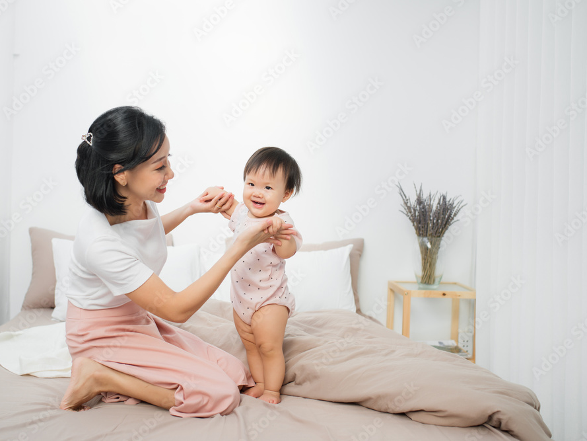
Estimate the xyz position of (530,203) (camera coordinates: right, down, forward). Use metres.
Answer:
(1.20, -0.08, 2.07)

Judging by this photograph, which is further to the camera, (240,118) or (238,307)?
(240,118)

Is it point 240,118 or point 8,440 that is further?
point 240,118

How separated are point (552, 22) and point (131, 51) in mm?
2398

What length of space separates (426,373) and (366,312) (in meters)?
1.66

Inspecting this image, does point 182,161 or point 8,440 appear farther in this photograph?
point 182,161

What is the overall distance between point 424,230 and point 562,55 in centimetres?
118

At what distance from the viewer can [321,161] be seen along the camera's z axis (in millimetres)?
2804

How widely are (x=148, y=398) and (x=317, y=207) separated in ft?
5.91

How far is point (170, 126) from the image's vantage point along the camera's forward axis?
2.74 m

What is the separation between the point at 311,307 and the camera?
7.93 ft

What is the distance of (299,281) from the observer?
246cm

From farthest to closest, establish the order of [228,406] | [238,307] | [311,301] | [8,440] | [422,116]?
[422,116] > [311,301] > [238,307] > [228,406] > [8,440]

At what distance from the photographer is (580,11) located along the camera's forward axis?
1741mm

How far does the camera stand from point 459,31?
2.86 m

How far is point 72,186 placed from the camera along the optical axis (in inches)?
105

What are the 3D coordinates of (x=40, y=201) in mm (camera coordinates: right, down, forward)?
(-1617, -122, 2667)

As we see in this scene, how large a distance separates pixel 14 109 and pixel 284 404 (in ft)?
8.33

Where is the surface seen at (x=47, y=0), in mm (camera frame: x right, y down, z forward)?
(-1563, -1392, 2647)

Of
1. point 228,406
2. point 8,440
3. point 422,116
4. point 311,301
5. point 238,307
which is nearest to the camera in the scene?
point 8,440

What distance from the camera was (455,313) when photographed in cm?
286

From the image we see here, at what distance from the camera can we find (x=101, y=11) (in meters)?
2.67

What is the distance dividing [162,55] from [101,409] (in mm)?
2250
